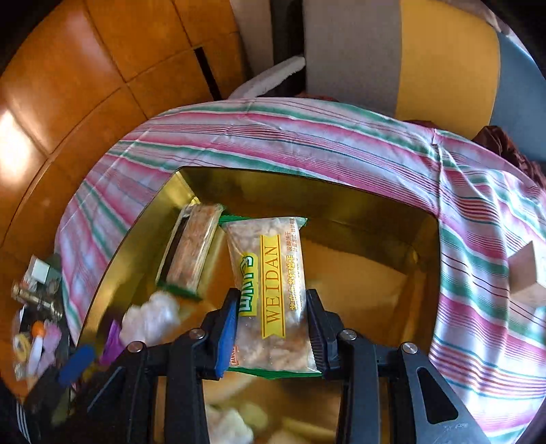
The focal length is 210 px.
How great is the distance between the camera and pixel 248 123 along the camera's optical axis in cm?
32.8

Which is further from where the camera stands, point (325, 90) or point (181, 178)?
point (325, 90)

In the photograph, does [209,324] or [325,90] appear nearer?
[209,324]

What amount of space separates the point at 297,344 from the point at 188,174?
217 millimetres

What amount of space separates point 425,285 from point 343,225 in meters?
0.10

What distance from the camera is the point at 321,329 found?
8.1 cm

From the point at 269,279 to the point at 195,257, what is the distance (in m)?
0.12

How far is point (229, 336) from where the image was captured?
84 millimetres

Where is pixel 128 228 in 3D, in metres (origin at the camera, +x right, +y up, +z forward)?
(-0.224, 0.017, 0.274)

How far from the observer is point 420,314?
116mm

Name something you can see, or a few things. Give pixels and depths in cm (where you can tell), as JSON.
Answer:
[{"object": "clear WEIDAN snack packet", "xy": [273, 273]}, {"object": "flat packet", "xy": [191, 253], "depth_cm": 19.8}, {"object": "tin", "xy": [341, 202], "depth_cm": 17.2}, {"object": "cardboard box", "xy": [526, 273]}]

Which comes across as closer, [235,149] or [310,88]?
[235,149]

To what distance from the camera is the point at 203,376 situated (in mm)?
63

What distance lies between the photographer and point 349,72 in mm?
561

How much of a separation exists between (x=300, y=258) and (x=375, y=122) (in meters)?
0.29

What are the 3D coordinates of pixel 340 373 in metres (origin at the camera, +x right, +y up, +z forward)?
(0.026, -0.050, 0.063)

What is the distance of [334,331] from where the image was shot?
8.0 centimetres

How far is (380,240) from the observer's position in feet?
0.58
